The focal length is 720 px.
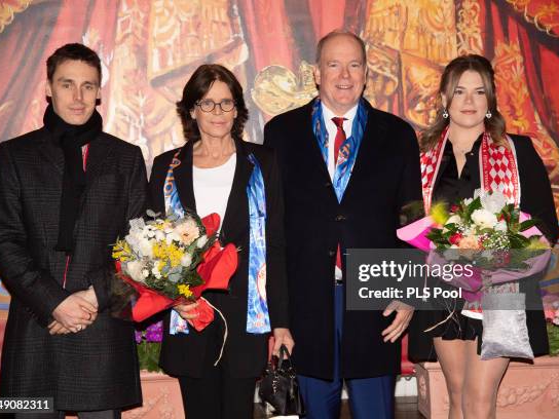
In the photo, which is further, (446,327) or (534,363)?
(534,363)

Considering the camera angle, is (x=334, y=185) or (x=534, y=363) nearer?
(x=334, y=185)

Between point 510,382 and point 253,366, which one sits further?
point 510,382

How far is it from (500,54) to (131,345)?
3421mm

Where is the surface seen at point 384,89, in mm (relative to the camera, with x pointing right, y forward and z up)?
(745, 5060, 846)

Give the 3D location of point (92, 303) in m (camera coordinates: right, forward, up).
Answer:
(-0.76, 2.94, -0.38)

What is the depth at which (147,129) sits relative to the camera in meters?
4.95

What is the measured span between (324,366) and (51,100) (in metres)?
1.69

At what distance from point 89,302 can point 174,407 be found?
70.5 inches

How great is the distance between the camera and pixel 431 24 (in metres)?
5.02

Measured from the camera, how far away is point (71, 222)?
295 centimetres

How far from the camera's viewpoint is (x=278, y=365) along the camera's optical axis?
297cm

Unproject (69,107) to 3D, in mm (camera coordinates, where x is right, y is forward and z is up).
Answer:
(-905, 3103, 441)

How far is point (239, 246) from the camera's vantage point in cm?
307

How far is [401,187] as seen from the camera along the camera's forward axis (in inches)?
129

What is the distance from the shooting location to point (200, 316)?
9.68 ft

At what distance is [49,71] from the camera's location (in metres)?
3.14

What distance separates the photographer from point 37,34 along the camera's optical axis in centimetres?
480

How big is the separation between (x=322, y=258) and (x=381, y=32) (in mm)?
2354

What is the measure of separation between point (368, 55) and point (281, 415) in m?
2.95

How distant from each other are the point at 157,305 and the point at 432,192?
4.87 ft
